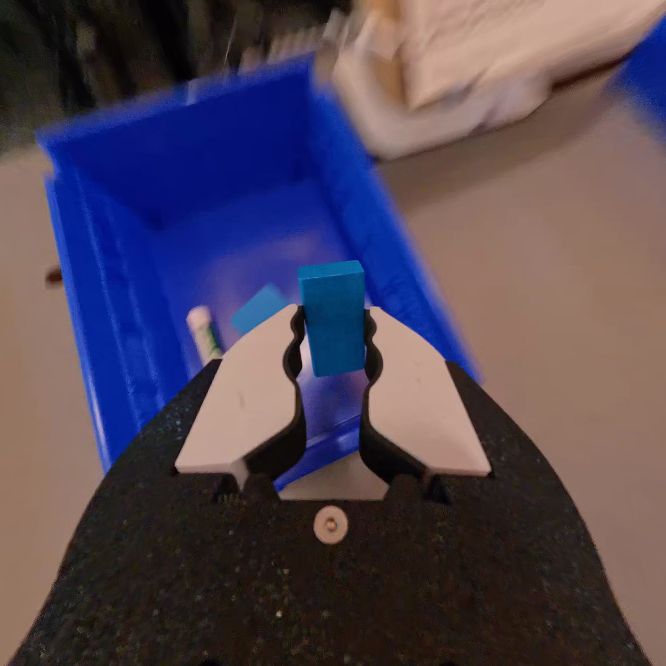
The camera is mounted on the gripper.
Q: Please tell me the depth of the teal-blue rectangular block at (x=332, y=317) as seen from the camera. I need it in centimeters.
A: ~13.3 cm
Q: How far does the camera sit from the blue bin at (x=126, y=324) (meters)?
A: ~0.209 m
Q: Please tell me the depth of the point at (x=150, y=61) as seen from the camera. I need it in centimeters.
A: ~127.5 cm
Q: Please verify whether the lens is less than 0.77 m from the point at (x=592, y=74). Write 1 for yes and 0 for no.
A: 1
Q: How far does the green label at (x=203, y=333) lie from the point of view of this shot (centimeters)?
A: ~25.5 cm
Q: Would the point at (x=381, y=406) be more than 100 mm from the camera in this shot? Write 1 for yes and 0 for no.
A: 0
